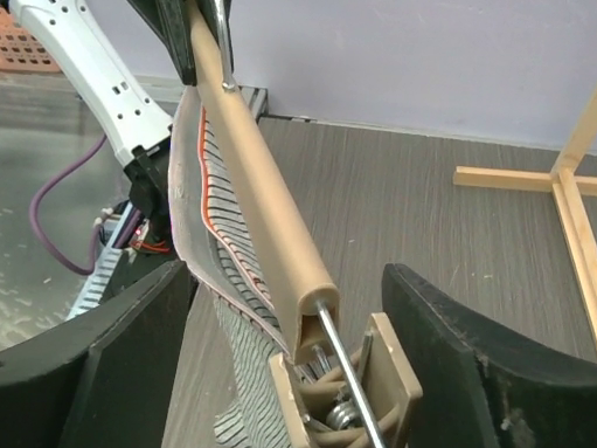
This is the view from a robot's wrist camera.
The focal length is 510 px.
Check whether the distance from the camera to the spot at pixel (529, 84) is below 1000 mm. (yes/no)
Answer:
yes
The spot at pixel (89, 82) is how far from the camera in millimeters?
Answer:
498
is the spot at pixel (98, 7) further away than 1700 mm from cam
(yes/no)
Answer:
no
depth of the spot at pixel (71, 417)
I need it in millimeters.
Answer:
73
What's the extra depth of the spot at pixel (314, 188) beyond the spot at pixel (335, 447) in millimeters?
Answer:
594
